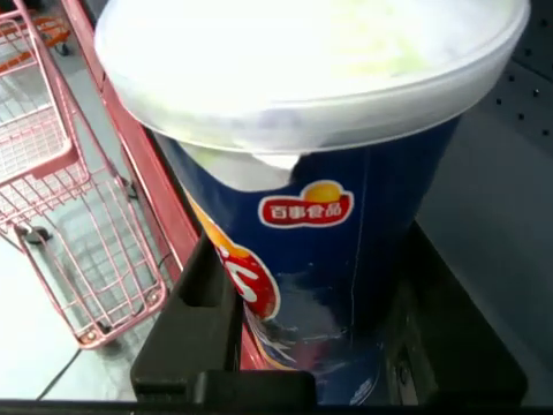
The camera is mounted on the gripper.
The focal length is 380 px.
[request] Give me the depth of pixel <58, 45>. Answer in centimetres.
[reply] 209.9 centimetres or so.
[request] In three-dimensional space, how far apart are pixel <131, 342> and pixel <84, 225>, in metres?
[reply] The distance is about 0.502 metres.
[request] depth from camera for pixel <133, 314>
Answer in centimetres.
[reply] 115.4 centimetres.
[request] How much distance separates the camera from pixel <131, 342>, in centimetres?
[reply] Its depth is about 112.3 centimetres.
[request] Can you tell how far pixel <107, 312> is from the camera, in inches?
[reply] 45.8 inches, roughly.
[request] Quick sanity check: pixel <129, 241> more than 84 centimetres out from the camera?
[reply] yes
